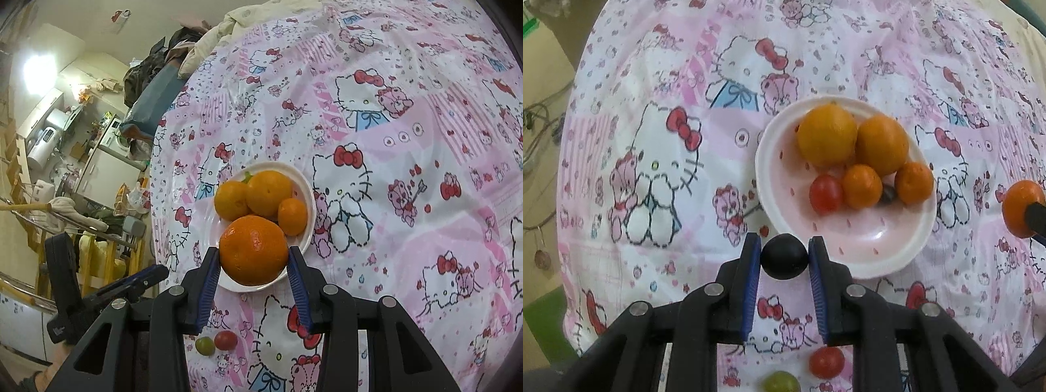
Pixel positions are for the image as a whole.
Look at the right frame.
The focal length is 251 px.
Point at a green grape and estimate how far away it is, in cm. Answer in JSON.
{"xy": [780, 387], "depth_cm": 14.8}
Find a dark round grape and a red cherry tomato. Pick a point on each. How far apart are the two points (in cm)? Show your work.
Dark round grape: at (784, 256), depth ≈ 11.2 cm
Red cherry tomato: at (825, 194), depth ≈ 22.1 cm
Offset in the image plane ≈ 4.4 cm
Depth offset = 22.1 - 11.2 = 10.9 cm
Total distance = √(offset in the image plane² + depth offset²) = √(4.4² + 10.9²) = 11.8 cm
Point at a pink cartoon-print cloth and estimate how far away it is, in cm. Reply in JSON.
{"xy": [685, 90], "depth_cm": 23.8}
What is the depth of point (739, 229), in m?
0.215
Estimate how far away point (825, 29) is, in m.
0.319
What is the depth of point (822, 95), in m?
0.265
